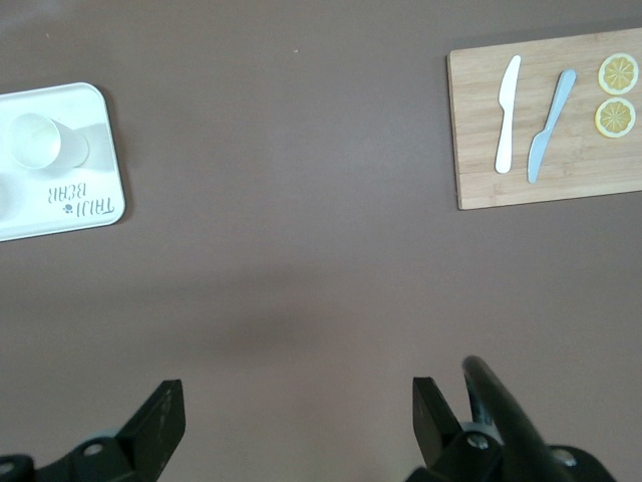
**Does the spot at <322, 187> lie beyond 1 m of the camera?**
no

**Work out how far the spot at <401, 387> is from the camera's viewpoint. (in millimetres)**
643 mm

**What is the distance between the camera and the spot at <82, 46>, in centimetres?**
59.7 cm

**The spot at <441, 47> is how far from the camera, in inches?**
23.2 in

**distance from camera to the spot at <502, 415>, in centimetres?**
10.3 cm

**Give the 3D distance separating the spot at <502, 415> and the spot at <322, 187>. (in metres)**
0.529 m

